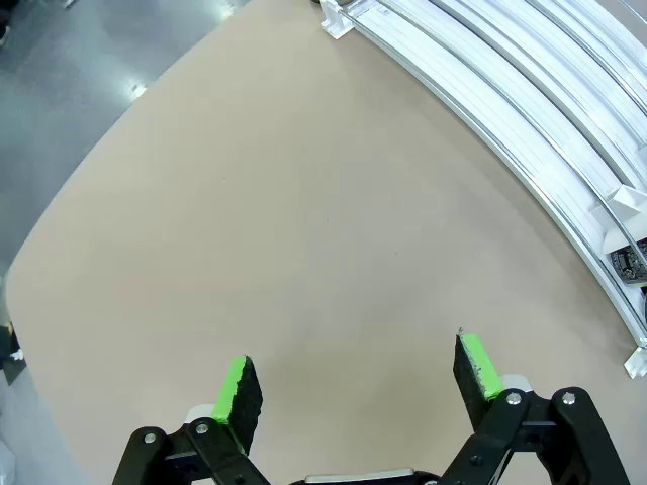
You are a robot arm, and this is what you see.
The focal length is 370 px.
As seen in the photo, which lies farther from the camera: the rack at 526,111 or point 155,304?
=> point 155,304
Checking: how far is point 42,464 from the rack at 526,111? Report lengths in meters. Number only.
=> 2.367
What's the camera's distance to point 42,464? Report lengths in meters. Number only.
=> 1.300
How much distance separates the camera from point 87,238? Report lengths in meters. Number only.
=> 0.306
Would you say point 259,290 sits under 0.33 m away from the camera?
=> yes
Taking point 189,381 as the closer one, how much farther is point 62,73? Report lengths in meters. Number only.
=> 1.345
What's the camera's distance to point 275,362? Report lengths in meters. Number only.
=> 0.254
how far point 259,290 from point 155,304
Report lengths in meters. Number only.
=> 0.096
